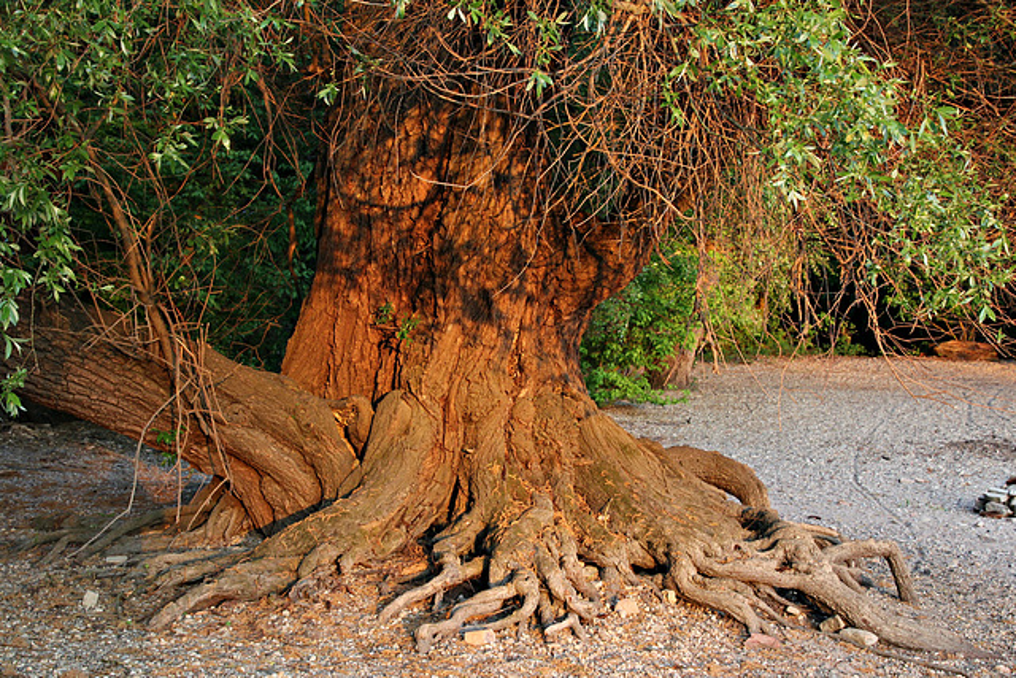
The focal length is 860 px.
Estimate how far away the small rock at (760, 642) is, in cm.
438.7
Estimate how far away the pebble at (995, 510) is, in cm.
711.3
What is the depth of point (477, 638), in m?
4.238
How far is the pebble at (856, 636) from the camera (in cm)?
444.5
